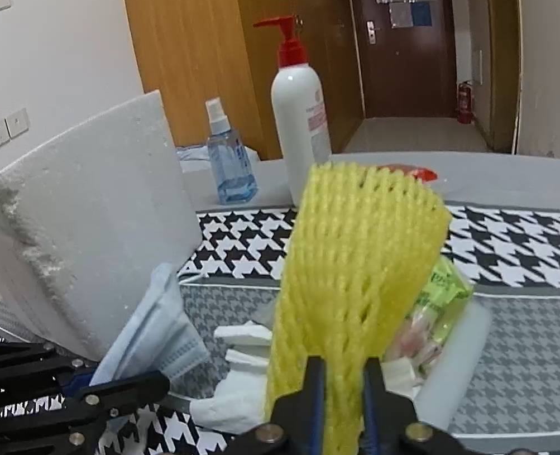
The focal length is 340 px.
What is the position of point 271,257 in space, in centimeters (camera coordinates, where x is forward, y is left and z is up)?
(29.2, 0.7, -2.5)

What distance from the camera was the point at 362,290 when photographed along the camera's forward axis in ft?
0.331

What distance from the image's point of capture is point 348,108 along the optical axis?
2.933 m

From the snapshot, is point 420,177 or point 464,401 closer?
point 464,401

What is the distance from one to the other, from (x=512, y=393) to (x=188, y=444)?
17.7cm

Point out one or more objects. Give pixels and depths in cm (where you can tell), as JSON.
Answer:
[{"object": "green snack packet", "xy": [446, 301], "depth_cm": 15.3}, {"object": "blue spray bottle", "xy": [228, 161], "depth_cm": 39.0}, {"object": "pump bottle", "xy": [300, 116], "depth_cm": 30.4}, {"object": "yellow foam fruit net", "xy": [359, 278]}]

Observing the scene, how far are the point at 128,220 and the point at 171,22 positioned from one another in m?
1.426

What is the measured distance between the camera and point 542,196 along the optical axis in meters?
0.283

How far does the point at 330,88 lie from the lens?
2.387 metres

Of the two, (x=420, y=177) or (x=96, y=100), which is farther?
(x=96, y=100)

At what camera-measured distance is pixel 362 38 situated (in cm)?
316.6

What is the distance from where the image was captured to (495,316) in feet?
0.579

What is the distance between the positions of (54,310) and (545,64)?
1.751 meters

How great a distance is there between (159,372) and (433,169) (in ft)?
1.182

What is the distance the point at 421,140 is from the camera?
8.799 feet

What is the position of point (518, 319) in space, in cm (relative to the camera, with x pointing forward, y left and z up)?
(16.9, -14.7, -5.4)

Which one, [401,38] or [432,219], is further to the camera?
[401,38]

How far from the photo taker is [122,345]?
155mm
